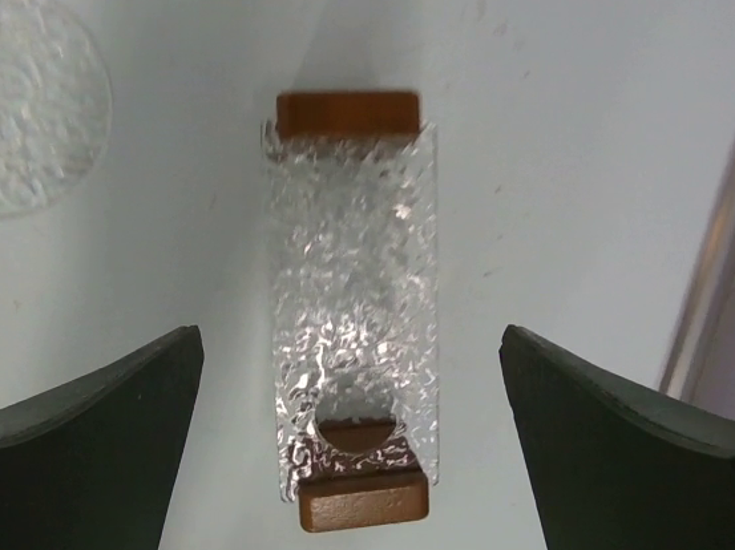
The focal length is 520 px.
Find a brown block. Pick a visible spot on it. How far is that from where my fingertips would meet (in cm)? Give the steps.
Where the fingertips would meet: at (350, 334), depth ≈ 14.9 cm
Brown block: at (316, 113), depth ≈ 21.6 cm
Forward = object depth - fingertip depth = 21.6 - 14.9 = 6.7 cm
Right of the fingertips ≈ -1.4 cm
Down from the fingertips ≈ -8.4 cm
Total distance = √(forward² + right² + down²) = √(6.7² + (-1.4)² + (-8.4)²) = 10.8 cm
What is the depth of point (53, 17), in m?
0.26
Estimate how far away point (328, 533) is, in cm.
31.4
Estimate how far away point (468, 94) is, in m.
0.29
